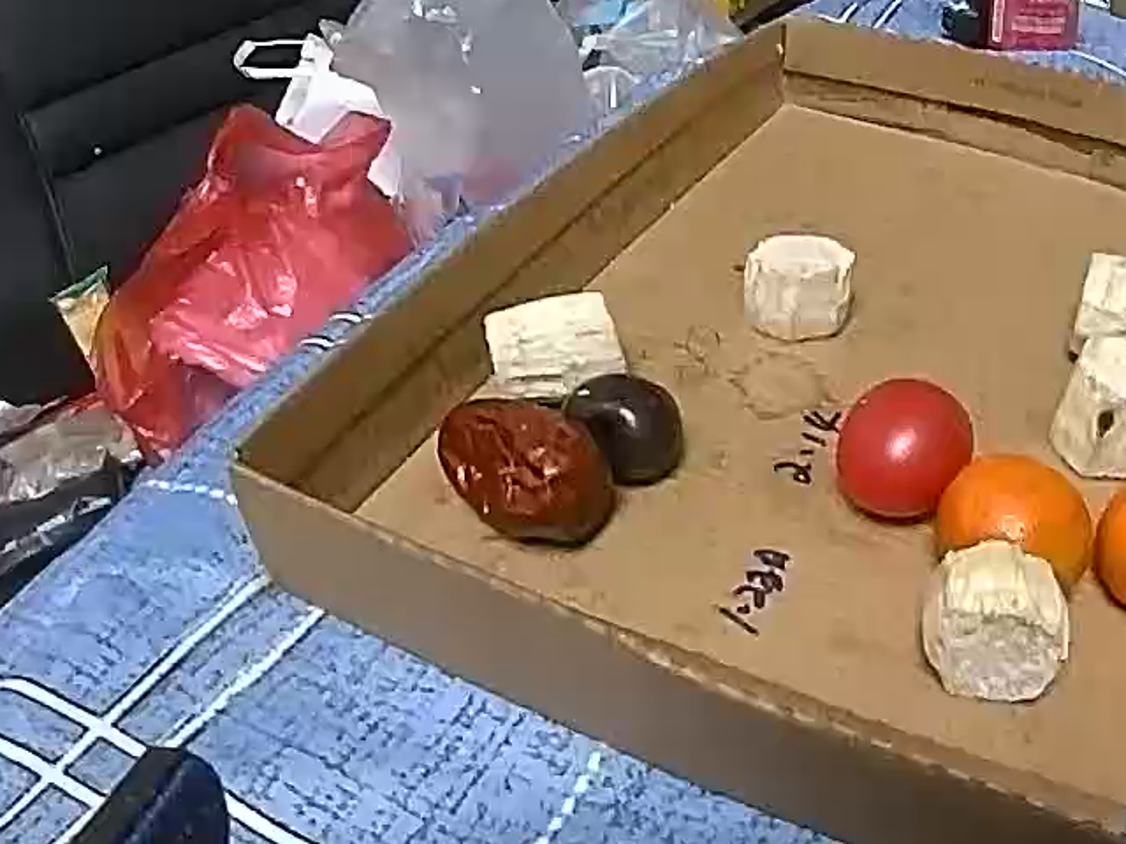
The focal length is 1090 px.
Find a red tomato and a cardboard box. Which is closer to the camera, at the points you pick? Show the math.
Red tomato: at (908, 435), depth ≈ 22.7 cm
Cardboard box: at (966, 180), depth ≈ 37.6 cm
Comparison: 22.7 < 37.6
Closer: red tomato
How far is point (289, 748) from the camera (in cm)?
19.2
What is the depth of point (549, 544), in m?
0.237
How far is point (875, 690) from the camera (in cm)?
20.7
